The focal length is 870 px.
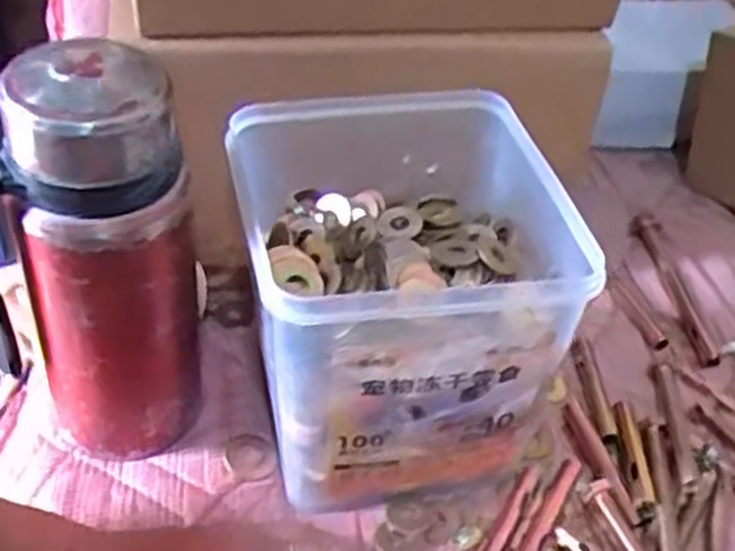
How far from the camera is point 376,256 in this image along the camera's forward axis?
1.387 ft

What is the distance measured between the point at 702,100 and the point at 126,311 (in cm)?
46.5

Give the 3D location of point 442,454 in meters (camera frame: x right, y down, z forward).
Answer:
(0.038, 0.090, 0.439)

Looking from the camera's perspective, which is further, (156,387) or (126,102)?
(156,387)

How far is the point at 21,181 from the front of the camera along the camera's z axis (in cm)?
35.8

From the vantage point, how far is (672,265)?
0.60 m

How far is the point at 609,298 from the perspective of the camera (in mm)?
582

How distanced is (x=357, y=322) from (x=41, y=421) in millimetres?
276

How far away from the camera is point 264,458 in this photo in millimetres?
474

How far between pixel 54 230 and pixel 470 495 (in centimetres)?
25.7

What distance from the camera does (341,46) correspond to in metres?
0.47

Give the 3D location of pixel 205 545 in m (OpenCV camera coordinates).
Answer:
(-0.072, 0.120, 0.389)

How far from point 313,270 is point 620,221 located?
0.31 m

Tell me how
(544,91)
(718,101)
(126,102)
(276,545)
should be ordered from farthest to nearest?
(718,101) → (544,91) → (276,545) → (126,102)

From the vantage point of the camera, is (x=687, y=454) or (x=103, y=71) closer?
(x=103, y=71)

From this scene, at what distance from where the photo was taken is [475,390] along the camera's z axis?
1.316ft

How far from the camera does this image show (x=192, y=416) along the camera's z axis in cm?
47.4

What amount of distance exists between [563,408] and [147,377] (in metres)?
0.24

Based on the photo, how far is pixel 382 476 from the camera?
0.44m

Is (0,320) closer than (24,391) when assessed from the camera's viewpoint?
Yes

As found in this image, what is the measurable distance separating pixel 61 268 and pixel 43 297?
0.03 metres

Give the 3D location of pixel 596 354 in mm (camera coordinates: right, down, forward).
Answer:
(144, 50, 546)

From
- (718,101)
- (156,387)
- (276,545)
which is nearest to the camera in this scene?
(276,545)
